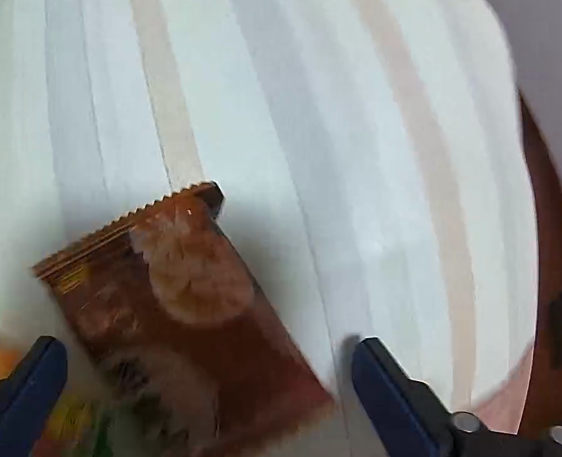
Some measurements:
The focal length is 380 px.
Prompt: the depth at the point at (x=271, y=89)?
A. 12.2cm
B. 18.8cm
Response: A

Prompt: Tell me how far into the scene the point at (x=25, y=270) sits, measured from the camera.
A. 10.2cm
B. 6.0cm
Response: A

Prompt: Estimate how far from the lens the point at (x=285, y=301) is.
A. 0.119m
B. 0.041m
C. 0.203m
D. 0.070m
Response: A

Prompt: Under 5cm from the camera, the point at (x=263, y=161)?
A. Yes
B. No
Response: B

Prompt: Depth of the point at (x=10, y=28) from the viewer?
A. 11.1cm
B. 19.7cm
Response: A

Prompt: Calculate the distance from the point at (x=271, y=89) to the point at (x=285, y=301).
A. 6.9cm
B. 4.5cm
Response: A

